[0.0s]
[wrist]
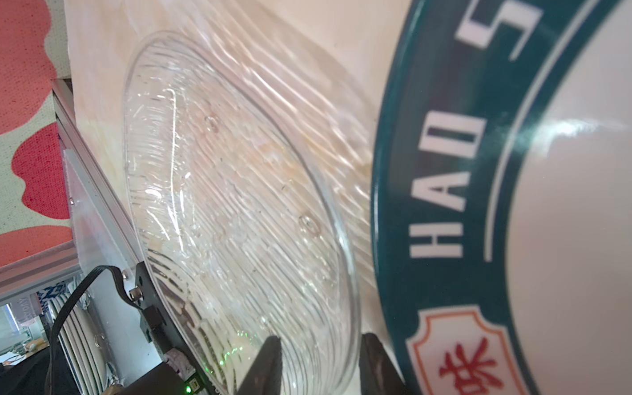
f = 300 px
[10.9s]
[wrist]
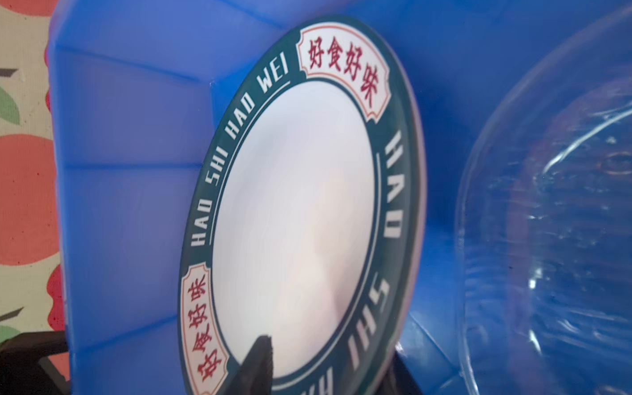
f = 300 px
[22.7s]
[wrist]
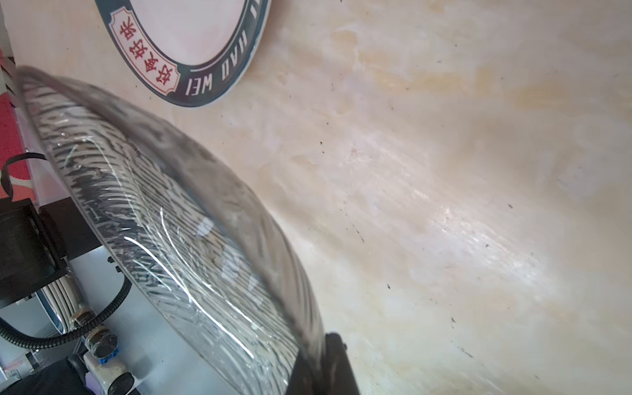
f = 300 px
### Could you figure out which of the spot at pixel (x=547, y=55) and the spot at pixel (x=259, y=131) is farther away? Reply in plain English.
The spot at pixel (x=259, y=131), I'd say.

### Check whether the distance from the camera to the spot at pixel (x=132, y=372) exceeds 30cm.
Yes.

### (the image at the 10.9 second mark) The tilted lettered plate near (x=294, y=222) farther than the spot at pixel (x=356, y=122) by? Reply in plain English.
Roughly 3.3cm.

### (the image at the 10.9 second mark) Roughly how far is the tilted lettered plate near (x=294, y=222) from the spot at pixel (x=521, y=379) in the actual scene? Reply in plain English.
Roughly 10.5cm.

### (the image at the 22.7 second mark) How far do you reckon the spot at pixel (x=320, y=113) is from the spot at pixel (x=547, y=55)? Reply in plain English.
About 9.9cm apart.

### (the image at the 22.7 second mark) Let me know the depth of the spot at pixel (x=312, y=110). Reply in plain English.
The depth is 16.4cm.

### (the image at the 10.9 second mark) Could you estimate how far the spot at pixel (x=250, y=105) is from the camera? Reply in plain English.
Estimated at 18.0cm.

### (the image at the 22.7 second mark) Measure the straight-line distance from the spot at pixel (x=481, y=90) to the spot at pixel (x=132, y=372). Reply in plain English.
That's roughly 76.5cm.

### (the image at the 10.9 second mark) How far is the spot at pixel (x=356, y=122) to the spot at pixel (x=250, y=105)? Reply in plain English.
About 9.1cm apart.

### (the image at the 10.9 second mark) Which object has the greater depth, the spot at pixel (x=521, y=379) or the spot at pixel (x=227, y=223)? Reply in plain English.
That would be the spot at pixel (x=227, y=223).

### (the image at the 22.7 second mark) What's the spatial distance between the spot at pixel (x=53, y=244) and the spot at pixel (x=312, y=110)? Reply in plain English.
Roughly 31.1cm.

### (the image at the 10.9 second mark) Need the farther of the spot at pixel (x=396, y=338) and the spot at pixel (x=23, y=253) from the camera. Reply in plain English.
The spot at pixel (x=23, y=253) is more distant.

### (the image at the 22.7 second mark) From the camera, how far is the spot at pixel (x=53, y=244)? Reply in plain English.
30.7cm from the camera.

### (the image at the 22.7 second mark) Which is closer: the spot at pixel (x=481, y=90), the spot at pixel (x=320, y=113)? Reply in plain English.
That's the spot at pixel (x=481, y=90).

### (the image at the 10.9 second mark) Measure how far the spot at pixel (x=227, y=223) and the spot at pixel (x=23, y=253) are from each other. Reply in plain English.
Somewhere around 48.9cm.

